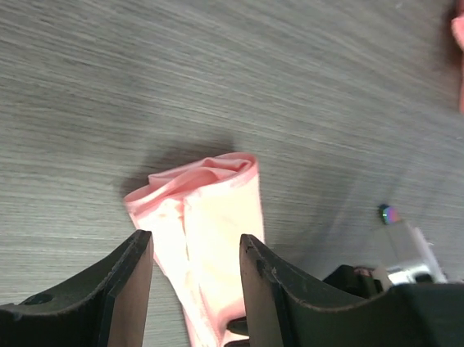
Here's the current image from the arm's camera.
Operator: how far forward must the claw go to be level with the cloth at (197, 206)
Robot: Around 4.1 cm to go.
